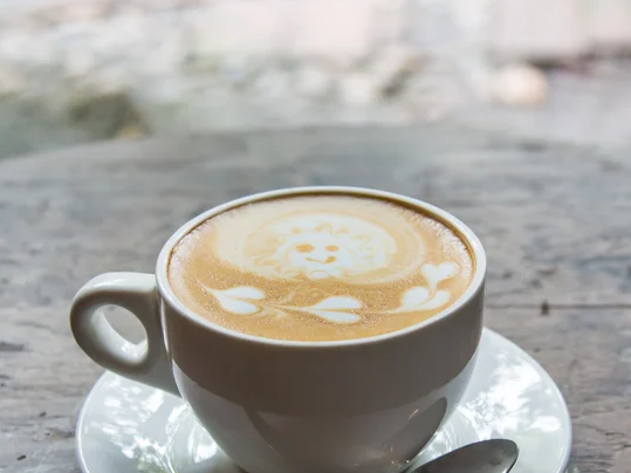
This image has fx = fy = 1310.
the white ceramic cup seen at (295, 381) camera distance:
37 cm
